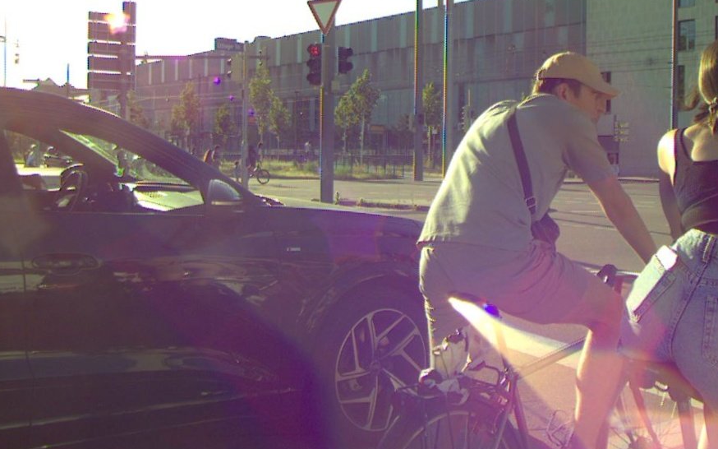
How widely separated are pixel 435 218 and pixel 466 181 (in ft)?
0.48

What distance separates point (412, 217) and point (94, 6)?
3168 centimetres

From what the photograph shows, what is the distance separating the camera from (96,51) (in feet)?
103

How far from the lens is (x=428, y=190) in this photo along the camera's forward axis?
265 centimetres

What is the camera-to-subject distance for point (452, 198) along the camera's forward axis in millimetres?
2572

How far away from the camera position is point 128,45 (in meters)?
32.1

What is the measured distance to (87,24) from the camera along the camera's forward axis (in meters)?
31.1

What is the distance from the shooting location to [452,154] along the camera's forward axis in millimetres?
2666

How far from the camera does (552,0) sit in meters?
77.2

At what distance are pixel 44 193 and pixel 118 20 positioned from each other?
29.4 meters

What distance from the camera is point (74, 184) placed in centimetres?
425

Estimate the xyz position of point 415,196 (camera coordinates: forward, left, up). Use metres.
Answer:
(2.71, -0.18, 0.09)

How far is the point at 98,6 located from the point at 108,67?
239cm

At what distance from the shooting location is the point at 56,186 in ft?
15.2

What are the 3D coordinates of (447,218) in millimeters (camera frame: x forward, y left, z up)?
(2559, -269, 24)

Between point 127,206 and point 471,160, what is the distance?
2.02 meters

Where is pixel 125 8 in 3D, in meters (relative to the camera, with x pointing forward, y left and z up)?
(31.89, 9.61, 8.48)

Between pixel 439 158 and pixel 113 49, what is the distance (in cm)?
3142
